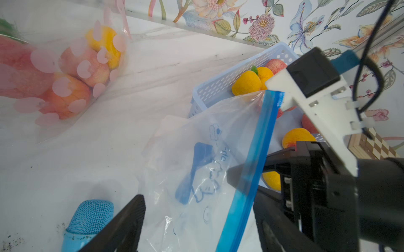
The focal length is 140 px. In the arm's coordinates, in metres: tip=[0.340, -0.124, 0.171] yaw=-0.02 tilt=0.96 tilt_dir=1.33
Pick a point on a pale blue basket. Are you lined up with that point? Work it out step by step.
Pale blue basket: pixel (218, 87)
Going straight down, the gripper lands at: (171, 199)
Error right in the image ≈ 0.076 m
Error up in the image ≈ 0.198 m
Image right, in the arm's axes = (cos(yaw), sin(yaw)) = (cos(-0.02), sin(-0.02)) = (1.000, -0.020)
Image up, in the arm's axes = (-sin(yaw), cos(yaw)) = (0.020, 1.000)
Move = error right · image right + error up · image up = 0.076 · (1.000, -0.020) + 0.198 · (0.020, 1.000) = (0.080, 0.196) m
Goal = tip + move = (0.340, -0.124) + (0.080, 0.196) = (0.420, 0.072) m
Distance to move = √(0.080² + 0.196²) = 0.212 m
Lined up (within 0.02 m)? 0.212 ≥ 0.02, so no
